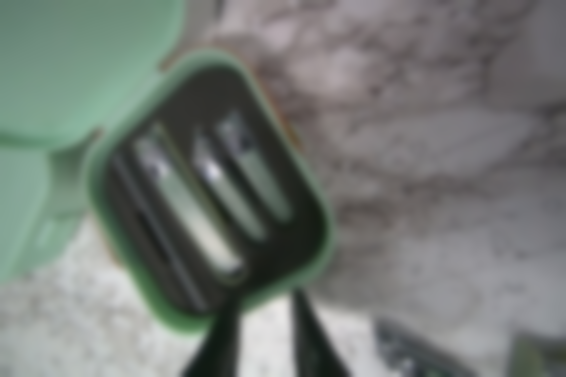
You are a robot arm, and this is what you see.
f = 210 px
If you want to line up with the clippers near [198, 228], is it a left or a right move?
Left
